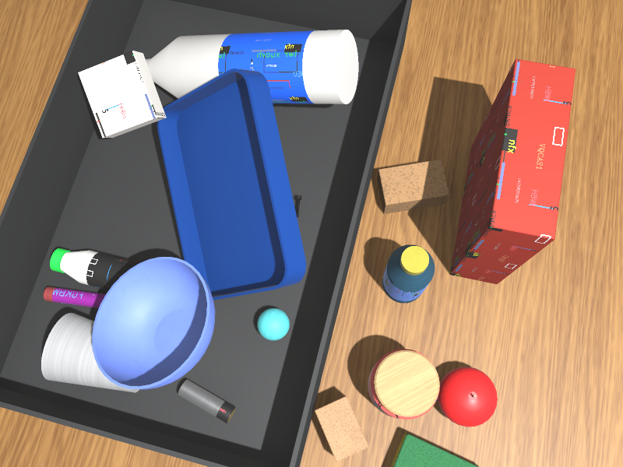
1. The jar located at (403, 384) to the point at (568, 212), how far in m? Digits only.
0.338
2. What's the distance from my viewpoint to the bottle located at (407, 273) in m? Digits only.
0.664
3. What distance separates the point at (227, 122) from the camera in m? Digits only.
0.727
